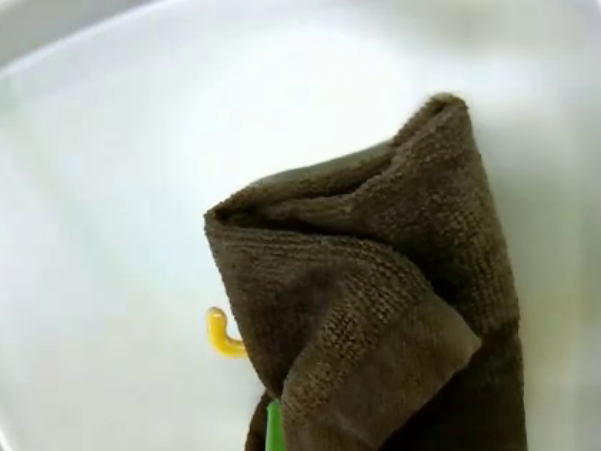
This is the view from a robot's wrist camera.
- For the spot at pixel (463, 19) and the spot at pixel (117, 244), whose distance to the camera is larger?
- the spot at pixel (117, 244)
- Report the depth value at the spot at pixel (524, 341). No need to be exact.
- 14cm
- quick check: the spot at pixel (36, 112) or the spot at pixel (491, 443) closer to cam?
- the spot at pixel (491, 443)
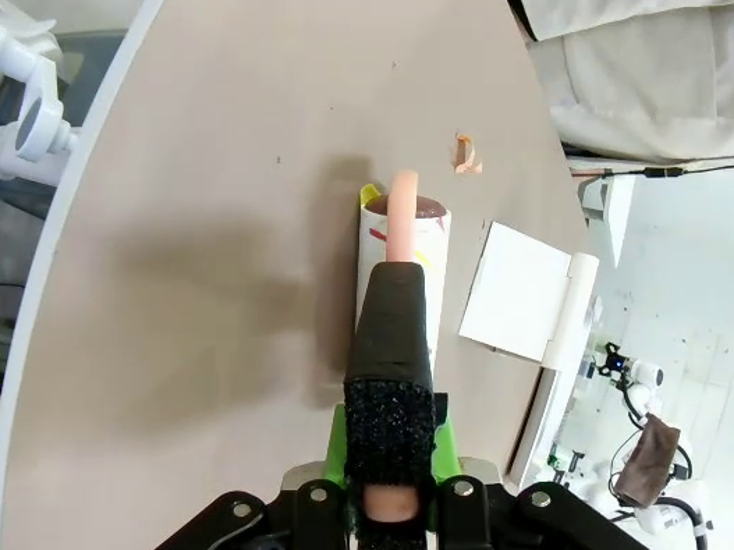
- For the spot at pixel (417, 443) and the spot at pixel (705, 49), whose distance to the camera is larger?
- the spot at pixel (705, 49)
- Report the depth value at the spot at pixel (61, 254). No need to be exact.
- 14cm
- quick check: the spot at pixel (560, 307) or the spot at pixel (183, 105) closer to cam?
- the spot at pixel (183, 105)
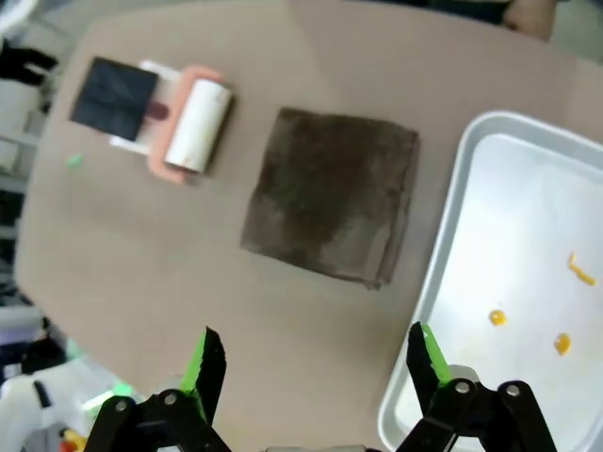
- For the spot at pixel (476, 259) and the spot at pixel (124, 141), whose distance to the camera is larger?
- the spot at pixel (124, 141)
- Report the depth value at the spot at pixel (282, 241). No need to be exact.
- 36cm
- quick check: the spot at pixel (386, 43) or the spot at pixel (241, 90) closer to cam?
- the spot at pixel (386, 43)
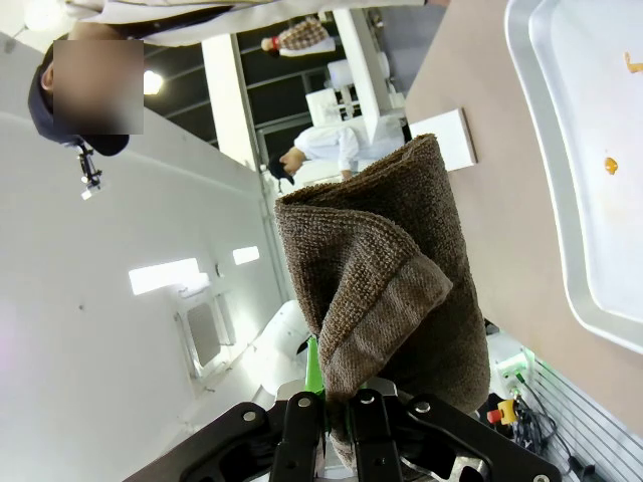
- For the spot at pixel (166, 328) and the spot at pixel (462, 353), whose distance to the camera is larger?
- the spot at pixel (166, 328)
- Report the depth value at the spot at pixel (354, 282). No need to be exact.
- 11cm
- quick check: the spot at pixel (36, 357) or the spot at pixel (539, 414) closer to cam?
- the spot at pixel (539, 414)
